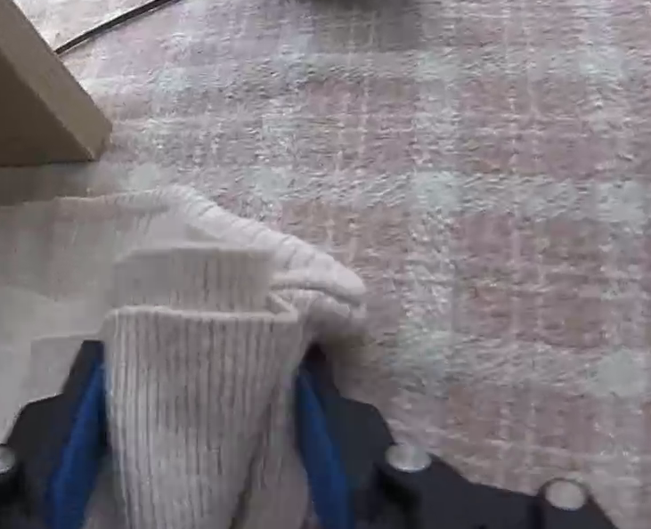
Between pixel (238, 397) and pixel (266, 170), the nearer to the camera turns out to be pixel (238, 397).
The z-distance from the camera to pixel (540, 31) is 11 centimeters.
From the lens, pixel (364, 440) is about 9 centimeters away.
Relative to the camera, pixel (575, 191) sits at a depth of 9 centimeters.
